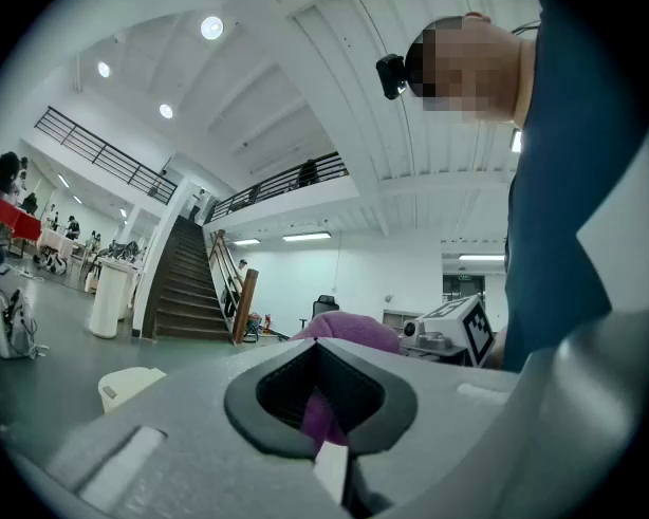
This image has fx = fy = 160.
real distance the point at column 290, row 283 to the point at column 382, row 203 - 2.71 meters
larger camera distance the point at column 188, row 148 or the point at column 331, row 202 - the point at column 188, row 148
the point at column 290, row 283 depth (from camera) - 3.80 meters
